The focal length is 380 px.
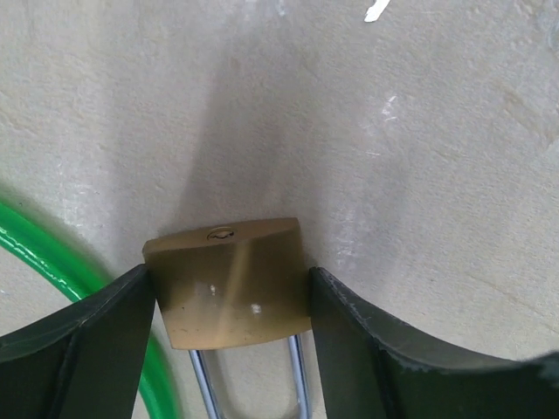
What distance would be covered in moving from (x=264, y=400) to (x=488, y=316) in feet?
0.348

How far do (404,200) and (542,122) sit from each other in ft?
0.175

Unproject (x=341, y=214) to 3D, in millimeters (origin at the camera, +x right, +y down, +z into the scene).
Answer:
(23, 2, 144)

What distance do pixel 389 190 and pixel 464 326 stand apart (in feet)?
0.243

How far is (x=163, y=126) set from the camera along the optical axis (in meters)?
0.127

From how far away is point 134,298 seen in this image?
0.376 feet

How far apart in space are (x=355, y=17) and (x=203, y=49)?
0.163 ft

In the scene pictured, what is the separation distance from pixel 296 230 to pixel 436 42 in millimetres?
77

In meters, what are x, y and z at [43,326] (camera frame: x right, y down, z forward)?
(-0.054, 0.027, 0.081)

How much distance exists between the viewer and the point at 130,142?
0.128 m

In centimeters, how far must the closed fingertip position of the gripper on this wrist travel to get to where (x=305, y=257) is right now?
3.0

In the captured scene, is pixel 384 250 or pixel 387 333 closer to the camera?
pixel 387 333

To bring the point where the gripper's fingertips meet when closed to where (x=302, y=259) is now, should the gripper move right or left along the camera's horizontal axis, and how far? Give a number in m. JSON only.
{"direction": "right", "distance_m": 0.027}

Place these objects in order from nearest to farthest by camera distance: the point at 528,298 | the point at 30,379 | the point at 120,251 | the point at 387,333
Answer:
the point at 30,379, the point at 387,333, the point at 120,251, the point at 528,298

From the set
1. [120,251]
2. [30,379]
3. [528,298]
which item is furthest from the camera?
[528,298]

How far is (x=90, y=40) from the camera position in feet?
0.381

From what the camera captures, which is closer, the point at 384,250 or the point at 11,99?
the point at 11,99

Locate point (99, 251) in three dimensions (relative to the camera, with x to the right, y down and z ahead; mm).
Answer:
(-70, 17, 141)

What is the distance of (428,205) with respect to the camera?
5.72 inches

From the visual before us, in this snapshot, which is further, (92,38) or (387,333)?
(92,38)

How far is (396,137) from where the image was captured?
135 mm

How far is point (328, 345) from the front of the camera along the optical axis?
0.113 m

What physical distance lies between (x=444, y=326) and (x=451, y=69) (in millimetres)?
105

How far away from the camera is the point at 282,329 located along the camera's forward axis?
0.139 m

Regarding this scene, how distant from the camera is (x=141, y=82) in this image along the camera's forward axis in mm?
122

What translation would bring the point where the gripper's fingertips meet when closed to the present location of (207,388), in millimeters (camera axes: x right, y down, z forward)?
(-14, 56, 20)

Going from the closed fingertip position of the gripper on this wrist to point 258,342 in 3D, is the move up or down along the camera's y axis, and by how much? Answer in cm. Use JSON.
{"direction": "down", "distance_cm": 2.4}
